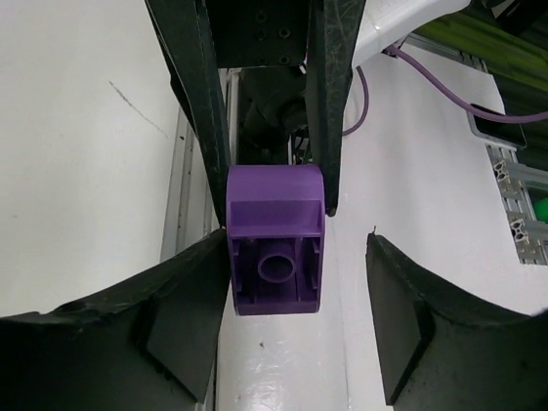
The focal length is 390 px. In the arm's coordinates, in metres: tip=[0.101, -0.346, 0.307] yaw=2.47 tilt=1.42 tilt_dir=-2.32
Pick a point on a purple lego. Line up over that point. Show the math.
Purple lego: at (274, 201)
Spot straight below the gripper: (297, 240)
Gap right in the image ≈ -0.018 m
Gap up in the image ≈ 0.001 m
Image right, in the arm's axes = (cos(yaw), sin(yaw)) = (cos(2.47), sin(2.47)) = (-0.783, 0.622)
Image up, in the arm's axes = (-sin(yaw), cos(yaw)) = (-0.622, -0.783)
Move = gap right × image right + gap up × image up = -0.018 × (-0.783, 0.622) + 0.001 × (-0.622, -0.783) = (0.013, -0.012) m
New position = tip + move = (0.101, -0.346) + (0.013, -0.012) = (0.114, -0.358) m
Length of the move = √(0.013² + (-0.012)²) = 0.018 m
Lined up to begin with (within 0.02 m)? 0.018 < 0.02, so yes
